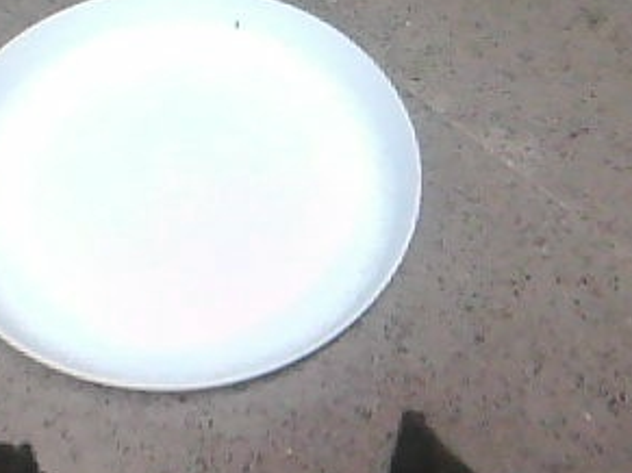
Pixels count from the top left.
How far apart are the point at (533, 296) and the plate @ (174, 181) in real space, point to point? Tell me briefly. -> approx 14.1 cm
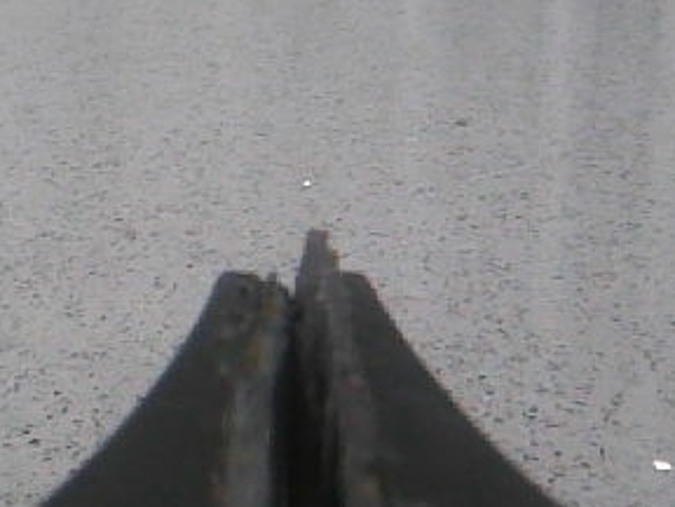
How far apart are the point at (165, 116) and the point at (526, 407) in real space, point to point? Tell me briefly. -> approx 24.2 cm
